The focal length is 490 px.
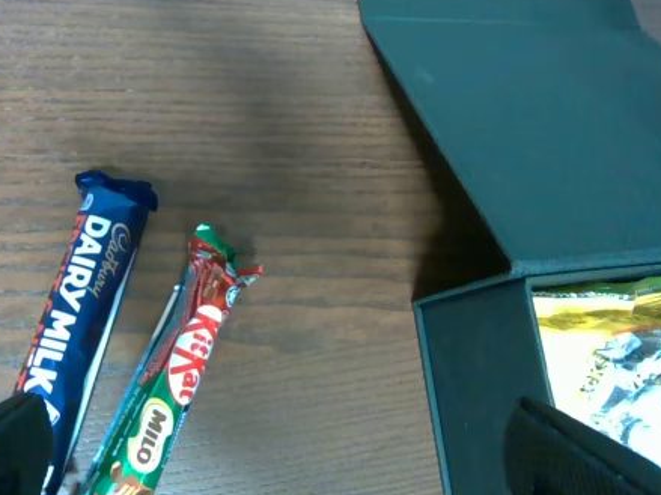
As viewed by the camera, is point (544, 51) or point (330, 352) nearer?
point (330, 352)

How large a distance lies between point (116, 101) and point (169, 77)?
3.0cm

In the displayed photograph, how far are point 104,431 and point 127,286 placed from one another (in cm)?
6.4

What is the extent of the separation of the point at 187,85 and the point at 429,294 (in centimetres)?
16.8

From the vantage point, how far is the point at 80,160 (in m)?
0.223

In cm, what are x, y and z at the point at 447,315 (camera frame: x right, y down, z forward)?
(5.4, 3.2, 23.6)

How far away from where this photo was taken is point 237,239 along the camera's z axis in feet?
0.784

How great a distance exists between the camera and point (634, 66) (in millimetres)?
313

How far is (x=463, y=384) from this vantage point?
0.227 meters

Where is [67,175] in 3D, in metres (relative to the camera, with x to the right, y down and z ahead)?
(-0.126, -0.035, 0.220)

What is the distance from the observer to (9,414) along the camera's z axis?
7.7 centimetres

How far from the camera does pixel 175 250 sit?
0.228 metres

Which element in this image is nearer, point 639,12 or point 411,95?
point 411,95

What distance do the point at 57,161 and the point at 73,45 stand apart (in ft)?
0.209

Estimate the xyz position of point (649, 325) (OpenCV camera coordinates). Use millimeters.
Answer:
(130, 32, 217)

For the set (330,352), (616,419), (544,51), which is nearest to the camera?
(616,419)

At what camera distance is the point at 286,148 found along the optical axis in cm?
25.9

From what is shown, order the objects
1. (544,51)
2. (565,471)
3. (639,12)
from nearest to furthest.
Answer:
(565,471), (544,51), (639,12)

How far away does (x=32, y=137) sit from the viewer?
8.59 inches

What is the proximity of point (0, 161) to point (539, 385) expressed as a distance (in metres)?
0.246

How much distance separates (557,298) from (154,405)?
0.556 feet

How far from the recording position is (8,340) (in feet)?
0.644

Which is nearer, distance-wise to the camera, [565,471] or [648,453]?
[565,471]
